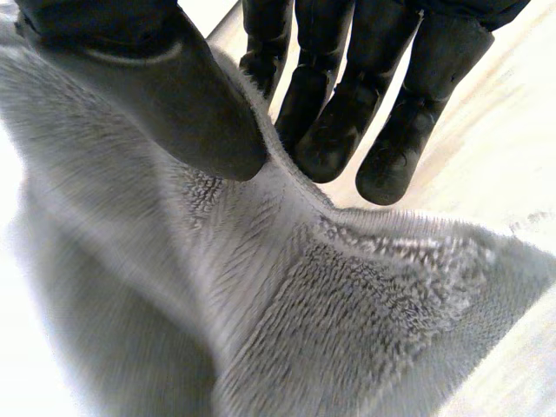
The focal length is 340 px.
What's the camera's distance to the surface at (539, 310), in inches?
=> 17.2 inches
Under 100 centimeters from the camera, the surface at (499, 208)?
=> yes
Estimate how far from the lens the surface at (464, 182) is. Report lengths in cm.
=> 52.7 centimeters
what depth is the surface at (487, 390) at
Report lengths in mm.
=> 436 millimeters
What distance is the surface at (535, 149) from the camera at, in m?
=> 0.505 meters
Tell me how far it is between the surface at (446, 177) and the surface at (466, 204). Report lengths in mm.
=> 54 millimeters
